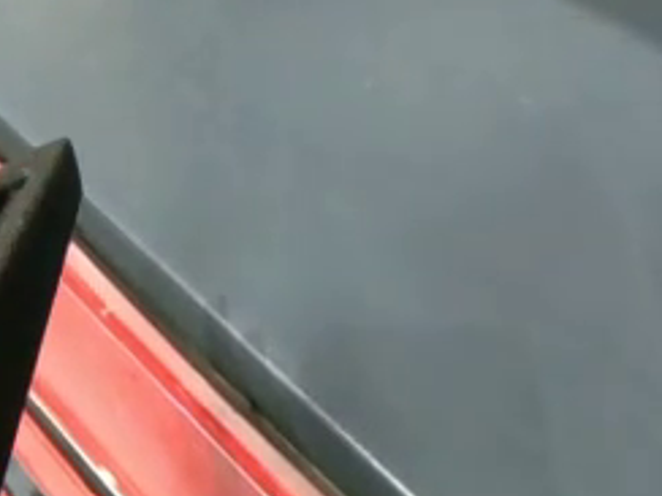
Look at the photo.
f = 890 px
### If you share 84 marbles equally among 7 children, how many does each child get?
Each child gets 12 marbles.

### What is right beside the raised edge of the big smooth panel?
A shiny red surface runs alongside the panel's edge.

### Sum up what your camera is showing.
It's a close, slightly blurry view of a plain grey surface with a rim, a red surface beside it and a black part at the left edge.

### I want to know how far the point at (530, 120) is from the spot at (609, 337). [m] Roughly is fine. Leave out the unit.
0.07

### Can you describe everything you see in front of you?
A smooth grey surface fills most of my view, with a raised rim running diagonally along its lower left side. Beyond the rim is a glossy red surface with a dark line across it. A black, angular part, probably my gripper, pokes in at the left edge.

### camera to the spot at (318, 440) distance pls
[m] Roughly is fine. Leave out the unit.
0.17

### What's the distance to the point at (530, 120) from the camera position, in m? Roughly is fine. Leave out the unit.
0.23

